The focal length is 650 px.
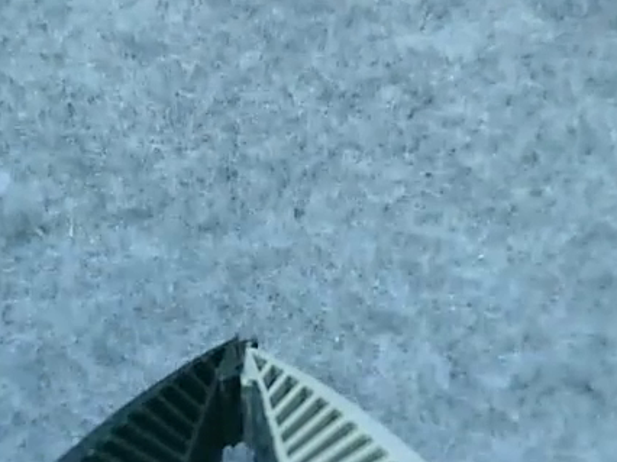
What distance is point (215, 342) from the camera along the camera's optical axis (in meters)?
0.13

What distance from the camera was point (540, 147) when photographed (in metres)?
0.13

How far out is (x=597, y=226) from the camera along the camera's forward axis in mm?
131

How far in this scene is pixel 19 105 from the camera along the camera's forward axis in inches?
5.42

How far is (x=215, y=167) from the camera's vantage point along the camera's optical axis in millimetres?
135

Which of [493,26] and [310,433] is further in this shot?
[493,26]

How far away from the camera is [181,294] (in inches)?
5.25

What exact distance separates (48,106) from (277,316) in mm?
66

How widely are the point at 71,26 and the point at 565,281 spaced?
113 millimetres

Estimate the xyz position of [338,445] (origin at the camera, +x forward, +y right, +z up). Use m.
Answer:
(0.095, 0.004, -0.031)

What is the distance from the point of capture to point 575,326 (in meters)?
0.13

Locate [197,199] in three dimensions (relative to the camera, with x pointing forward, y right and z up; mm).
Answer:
(135, -23, 7)

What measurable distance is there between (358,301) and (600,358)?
0.05 m

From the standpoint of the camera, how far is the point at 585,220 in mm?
131

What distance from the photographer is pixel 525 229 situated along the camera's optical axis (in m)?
0.13

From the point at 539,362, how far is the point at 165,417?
7.2 cm

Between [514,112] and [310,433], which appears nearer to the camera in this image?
[310,433]

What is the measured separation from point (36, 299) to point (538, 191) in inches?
4.10

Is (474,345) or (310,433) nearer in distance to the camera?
(310,433)

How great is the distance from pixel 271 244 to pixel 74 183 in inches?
1.72

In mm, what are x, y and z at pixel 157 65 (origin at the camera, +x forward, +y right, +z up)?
(137, -32, 34)
